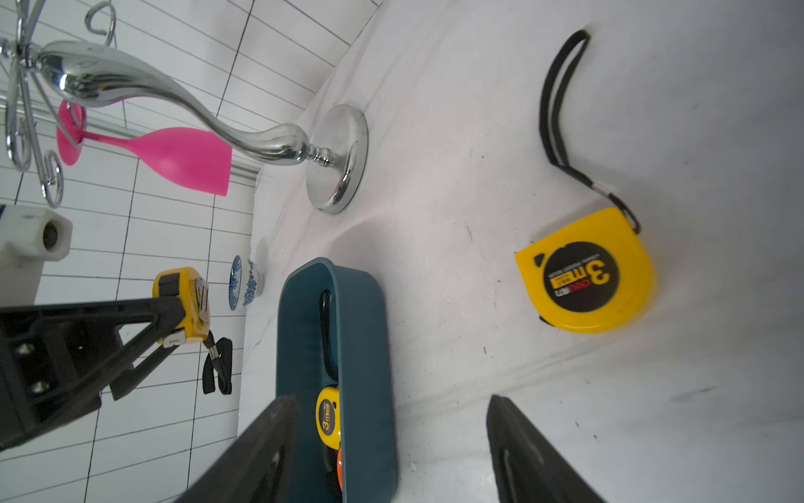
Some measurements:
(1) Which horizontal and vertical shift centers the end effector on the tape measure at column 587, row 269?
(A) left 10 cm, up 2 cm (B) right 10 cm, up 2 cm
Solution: B
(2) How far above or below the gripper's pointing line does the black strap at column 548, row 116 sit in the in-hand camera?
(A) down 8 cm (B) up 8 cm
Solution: B
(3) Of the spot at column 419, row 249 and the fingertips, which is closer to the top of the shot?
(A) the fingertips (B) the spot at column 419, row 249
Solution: B
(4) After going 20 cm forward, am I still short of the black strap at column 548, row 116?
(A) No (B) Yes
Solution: A
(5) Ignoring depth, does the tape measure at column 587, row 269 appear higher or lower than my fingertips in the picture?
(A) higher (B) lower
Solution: A
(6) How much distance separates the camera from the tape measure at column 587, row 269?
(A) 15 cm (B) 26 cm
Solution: A
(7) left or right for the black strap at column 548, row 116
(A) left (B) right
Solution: B
